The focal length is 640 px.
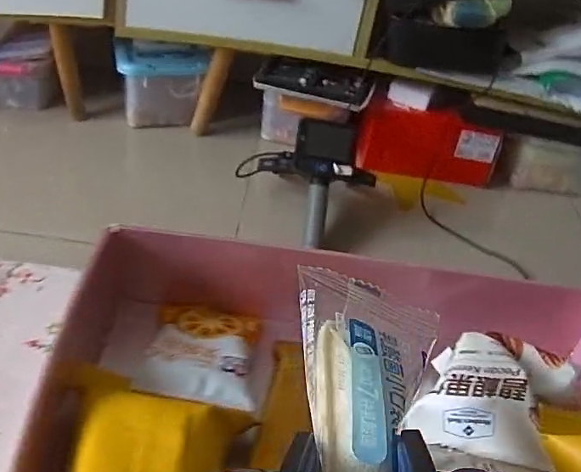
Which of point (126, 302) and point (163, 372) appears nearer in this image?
point (163, 372)

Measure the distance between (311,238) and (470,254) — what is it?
253mm

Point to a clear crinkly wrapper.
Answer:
(362,386)

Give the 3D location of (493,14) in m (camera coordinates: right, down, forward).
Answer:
(0.293, -0.336, 0.869)

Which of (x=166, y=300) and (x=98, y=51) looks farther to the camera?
(x=98, y=51)

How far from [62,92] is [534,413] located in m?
1.084

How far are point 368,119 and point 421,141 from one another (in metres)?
0.096

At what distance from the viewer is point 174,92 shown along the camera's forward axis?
3.495 ft

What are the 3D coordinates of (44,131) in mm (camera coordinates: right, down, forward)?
(-433, -188, 1048)

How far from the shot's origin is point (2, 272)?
0.316 metres

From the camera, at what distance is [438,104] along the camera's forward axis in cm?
102.3

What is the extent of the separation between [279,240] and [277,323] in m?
0.606

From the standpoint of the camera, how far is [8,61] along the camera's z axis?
1.027 meters

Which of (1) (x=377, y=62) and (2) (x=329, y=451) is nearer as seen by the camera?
(2) (x=329, y=451)

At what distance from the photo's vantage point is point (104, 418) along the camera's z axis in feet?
0.682

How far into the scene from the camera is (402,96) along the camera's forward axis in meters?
1.017

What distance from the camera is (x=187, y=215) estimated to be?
93.2cm

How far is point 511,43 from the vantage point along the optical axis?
0.968 meters
